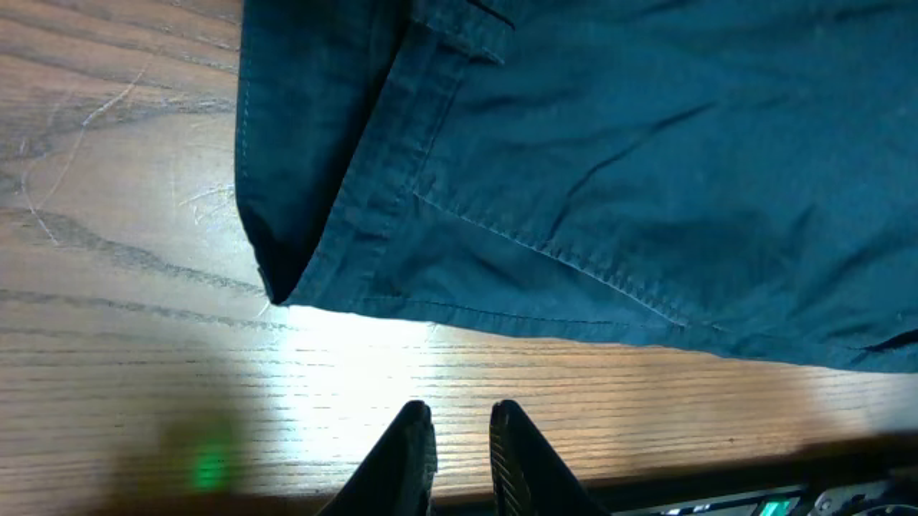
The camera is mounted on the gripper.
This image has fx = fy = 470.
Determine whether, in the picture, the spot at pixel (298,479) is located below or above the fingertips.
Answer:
Below
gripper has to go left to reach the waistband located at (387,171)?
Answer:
Yes
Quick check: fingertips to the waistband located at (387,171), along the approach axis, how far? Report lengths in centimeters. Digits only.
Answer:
8.7
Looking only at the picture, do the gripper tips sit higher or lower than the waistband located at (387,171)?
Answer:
Lower
